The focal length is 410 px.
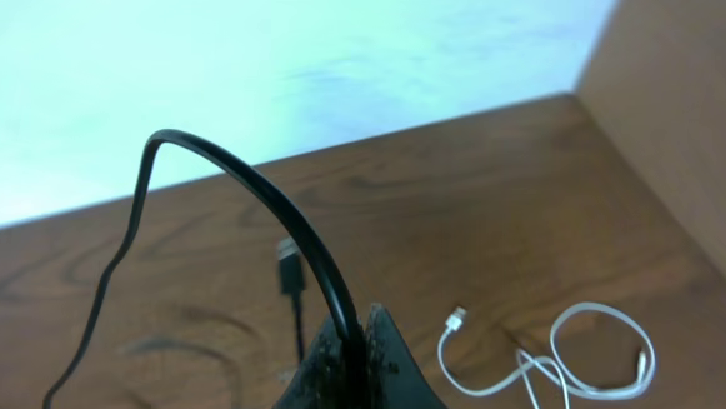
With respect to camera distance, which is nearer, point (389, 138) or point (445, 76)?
point (445, 76)

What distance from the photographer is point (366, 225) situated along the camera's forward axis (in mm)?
555

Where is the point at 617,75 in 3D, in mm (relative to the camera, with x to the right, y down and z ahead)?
(367, -186, 594)

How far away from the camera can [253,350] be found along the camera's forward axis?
46.4cm

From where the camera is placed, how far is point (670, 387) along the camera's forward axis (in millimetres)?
443

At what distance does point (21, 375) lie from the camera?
0.448 meters

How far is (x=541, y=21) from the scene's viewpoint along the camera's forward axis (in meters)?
0.546

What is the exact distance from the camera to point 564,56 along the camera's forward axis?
0.613 meters

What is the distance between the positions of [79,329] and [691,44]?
807 millimetres

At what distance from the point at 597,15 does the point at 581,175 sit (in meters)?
0.221

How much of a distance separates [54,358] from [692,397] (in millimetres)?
710

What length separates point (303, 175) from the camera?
0.601m

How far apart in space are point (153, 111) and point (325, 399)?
502mm

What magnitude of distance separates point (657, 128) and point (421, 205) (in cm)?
33.1

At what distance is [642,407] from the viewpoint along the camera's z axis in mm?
432

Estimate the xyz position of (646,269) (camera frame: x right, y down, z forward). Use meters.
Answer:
(0.355, 0.081, 0.518)

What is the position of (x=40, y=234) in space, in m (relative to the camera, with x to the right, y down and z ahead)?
(-0.454, 0.042, 0.549)

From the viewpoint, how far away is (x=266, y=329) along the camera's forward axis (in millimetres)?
477

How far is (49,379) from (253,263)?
0.853 feet

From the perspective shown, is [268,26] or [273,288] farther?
[273,288]
